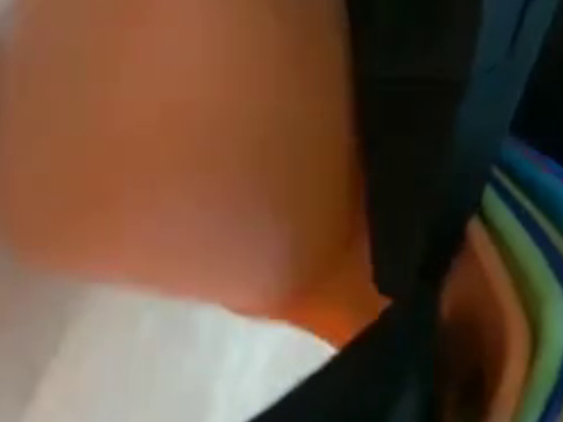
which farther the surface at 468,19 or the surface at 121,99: the surface at 121,99
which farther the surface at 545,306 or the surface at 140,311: the surface at 140,311
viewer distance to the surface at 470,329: 0.093 metres
